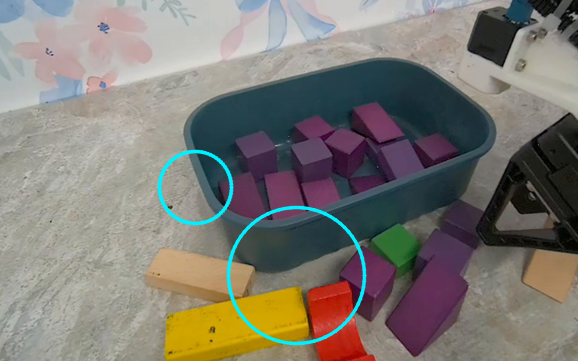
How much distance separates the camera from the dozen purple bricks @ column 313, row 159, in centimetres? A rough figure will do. 36cm
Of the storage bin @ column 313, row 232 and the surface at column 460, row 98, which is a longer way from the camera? the surface at column 460, row 98
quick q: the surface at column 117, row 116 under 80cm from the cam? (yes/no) yes
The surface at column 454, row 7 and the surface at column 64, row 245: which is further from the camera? the surface at column 454, row 7
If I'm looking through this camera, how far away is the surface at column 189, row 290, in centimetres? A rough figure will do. 30cm
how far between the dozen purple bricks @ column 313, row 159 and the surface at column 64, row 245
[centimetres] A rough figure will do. 21cm
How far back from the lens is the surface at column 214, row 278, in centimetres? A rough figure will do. 30cm
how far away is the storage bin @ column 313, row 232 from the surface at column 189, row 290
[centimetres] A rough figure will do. 10cm
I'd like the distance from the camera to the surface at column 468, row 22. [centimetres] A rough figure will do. 62cm
